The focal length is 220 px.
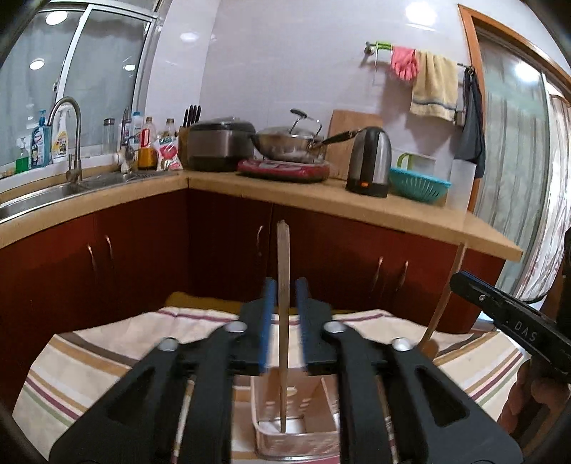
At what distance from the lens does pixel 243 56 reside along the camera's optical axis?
1063 millimetres

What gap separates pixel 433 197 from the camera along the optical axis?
695 mm

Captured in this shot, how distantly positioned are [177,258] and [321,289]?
0.536 meters

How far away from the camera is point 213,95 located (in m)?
1.221

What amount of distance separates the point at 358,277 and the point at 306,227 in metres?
0.198

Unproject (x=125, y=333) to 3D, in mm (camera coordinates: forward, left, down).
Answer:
(292, 297, 189)

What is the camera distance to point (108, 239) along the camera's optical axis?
1.549 ft

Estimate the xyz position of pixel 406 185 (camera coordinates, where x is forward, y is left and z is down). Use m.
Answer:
(0.728, -0.454, -0.168)

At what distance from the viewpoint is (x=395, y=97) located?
836 mm

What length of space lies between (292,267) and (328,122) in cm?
77.7

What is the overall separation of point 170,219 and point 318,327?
0.748 m

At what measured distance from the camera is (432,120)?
79.0 cm

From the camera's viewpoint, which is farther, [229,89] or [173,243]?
[229,89]

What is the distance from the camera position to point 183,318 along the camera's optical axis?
14.56 inches

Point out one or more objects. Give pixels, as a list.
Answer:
- clear holder (296, 428)
- striped cloth (89, 364)

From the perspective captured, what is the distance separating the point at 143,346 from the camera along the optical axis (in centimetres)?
27.9

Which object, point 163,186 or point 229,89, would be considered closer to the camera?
point 163,186

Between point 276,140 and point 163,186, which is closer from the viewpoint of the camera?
point 163,186
